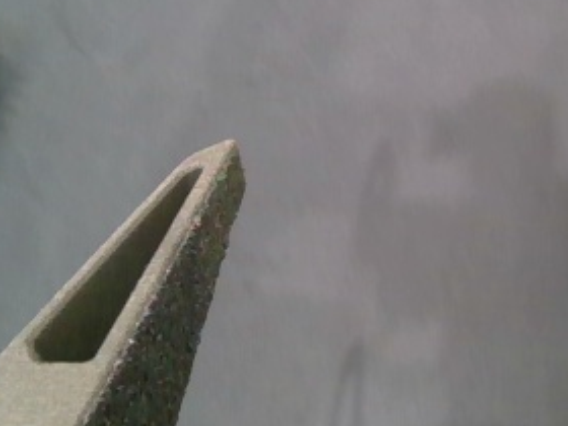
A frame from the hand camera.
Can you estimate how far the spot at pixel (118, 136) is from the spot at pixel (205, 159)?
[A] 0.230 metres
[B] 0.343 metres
A
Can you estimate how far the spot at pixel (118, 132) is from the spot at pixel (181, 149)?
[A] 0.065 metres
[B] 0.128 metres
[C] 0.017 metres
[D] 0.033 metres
D
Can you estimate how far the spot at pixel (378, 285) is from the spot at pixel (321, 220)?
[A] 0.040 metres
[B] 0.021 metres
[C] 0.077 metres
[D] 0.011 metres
A
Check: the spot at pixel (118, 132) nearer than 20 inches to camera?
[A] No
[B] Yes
B
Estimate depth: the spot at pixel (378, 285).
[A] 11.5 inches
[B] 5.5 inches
A
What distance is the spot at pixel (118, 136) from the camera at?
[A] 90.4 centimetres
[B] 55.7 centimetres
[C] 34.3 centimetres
C
